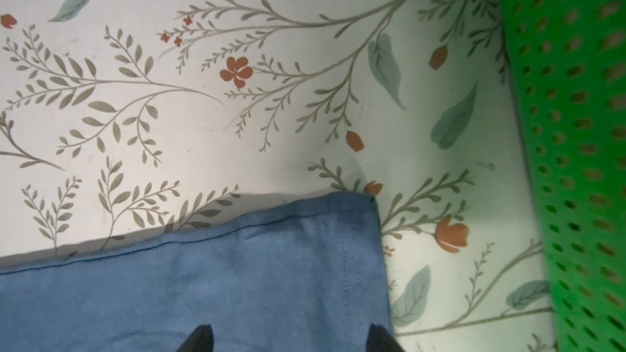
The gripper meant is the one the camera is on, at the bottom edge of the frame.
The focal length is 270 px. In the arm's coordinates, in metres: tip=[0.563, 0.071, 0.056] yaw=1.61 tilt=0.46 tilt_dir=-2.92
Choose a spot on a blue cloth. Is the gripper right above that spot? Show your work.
Blue cloth: at (47, 342)
Where the gripper would land: (296, 291)
Offset right in the image ≈ -0.139 m
Offset up in the image ≈ -0.031 m
Image right, in the arm's axes = (cos(yaw), sin(yaw)) = (cos(1.61), sin(1.61)) = (-0.039, 0.999)
Image up, in the arm's axes = (-sin(yaw), cos(yaw)) = (-0.999, -0.039)
Move = offset right · image right + offset up · image up = -0.139 · (-0.039, 0.999) + (-0.031) · (-0.999, -0.039) = (0.036, -0.138) m
Goal = tip + move = (0.563, 0.071) + (0.036, -0.138) = (0.599, -0.067) m
Distance to move = √(0.036² + (-0.138)²) = 0.143 m
Lined up (within 0.02 m)? 0.143 ≥ 0.02, so no
